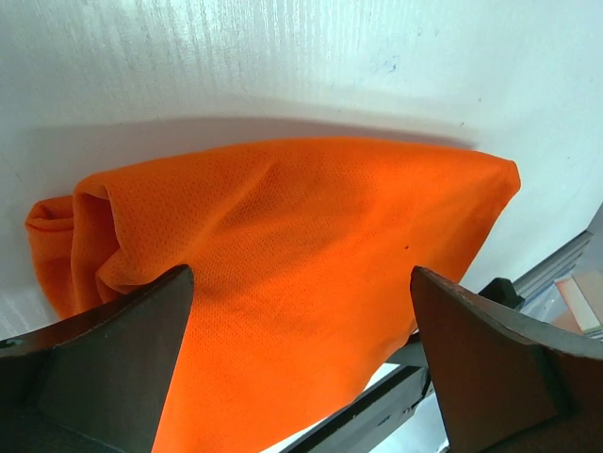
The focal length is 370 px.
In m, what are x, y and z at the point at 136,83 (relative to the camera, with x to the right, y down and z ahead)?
(-0.048, -0.043, 0.106)

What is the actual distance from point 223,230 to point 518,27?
0.634ft

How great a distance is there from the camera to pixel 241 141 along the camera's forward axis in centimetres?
13.6

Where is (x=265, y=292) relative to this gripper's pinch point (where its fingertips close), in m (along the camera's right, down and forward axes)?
(-0.015, 0.009, 0.011)

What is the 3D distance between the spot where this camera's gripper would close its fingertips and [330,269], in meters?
0.035

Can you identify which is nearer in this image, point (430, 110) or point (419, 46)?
point (419, 46)

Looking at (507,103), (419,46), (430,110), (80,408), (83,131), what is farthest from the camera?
(507,103)

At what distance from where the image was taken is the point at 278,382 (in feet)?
0.655

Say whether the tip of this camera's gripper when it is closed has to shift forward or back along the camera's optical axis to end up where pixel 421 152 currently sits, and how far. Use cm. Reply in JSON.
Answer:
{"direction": "forward", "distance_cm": 2.6}

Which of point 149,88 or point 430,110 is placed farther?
point 430,110

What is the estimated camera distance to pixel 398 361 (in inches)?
12.09

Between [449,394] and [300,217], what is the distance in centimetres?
8.1

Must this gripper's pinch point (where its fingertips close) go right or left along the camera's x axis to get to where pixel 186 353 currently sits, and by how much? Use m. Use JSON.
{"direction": "left", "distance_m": 0.047}

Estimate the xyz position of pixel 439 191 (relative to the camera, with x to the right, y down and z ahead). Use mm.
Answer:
(71, -22, 194)

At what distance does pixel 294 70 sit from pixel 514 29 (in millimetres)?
142

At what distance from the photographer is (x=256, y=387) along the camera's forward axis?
0.190m

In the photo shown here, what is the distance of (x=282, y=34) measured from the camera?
0.124m

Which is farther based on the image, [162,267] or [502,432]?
[162,267]

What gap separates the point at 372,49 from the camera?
0.149m

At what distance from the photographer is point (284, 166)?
0.130 meters

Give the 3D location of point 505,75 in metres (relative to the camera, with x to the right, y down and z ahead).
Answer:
(0.118, -0.091, 0.214)

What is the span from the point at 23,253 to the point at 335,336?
15.6 cm

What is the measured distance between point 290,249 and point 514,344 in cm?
9.7

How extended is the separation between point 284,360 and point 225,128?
0.122 meters

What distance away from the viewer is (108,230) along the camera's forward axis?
11.1 cm

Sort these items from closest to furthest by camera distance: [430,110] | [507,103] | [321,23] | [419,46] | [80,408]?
[80,408] < [321,23] < [419,46] < [430,110] < [507,103]

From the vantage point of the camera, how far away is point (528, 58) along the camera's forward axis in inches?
8.59
